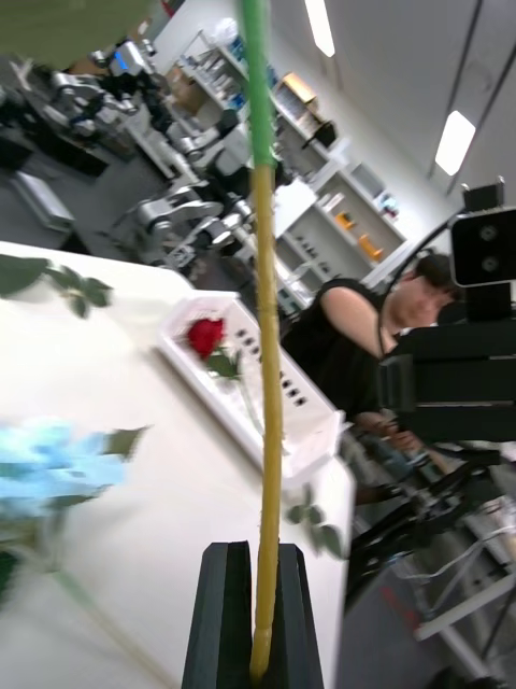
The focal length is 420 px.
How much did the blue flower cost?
I can't tell what the blue flower cost from the photo.
Let me know the depth of pixel (431, 396).
0.24 m
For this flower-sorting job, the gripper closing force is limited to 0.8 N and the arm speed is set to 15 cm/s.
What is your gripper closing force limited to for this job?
My gripper closing force is limited to 0.8 N.
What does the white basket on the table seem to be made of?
Plastic
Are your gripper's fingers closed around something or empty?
They are closed around a thin yellow and green stem.
